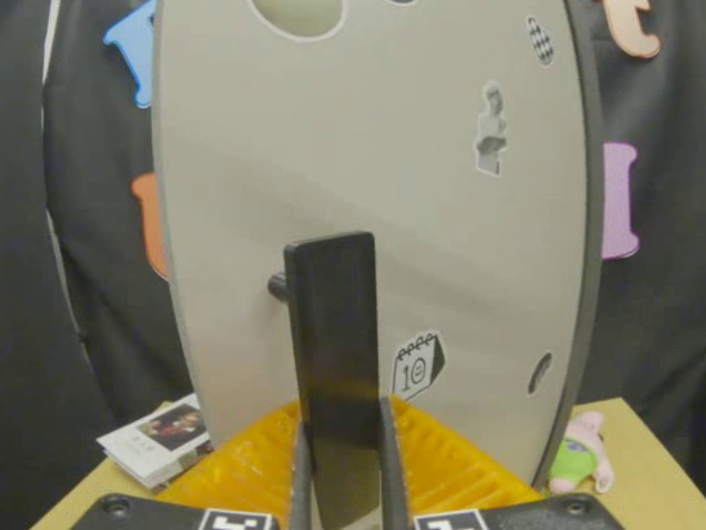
Between the small green-and-pink plush toy at (580, 455) and the point at (0, 130), the nearer to the camera turns out to be the small green-and-pink plush toy at (580, 455).
The camera sees the white booklet at (156, 440) at a depth of 61 centimeters.
Measured in 3D, the distance from the white booklet at (156, 440) to the thin dark edge strip at (594, 195) is 75 centimeters.
Looking through the camera, the point at (680, 257) is about 87 centimeters away.
The distance from the camera to the thin dark edge strip at (594, 195) is 35 centimeters.
The point at (111, 155) lies at roughly 89 centimeters from the camera.
